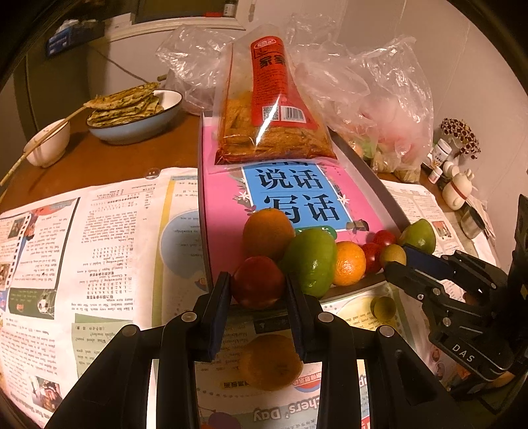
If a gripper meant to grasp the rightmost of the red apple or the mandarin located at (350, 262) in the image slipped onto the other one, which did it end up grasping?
the red apple
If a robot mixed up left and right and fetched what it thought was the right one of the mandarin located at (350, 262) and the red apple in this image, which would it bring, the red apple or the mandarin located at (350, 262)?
the red apple
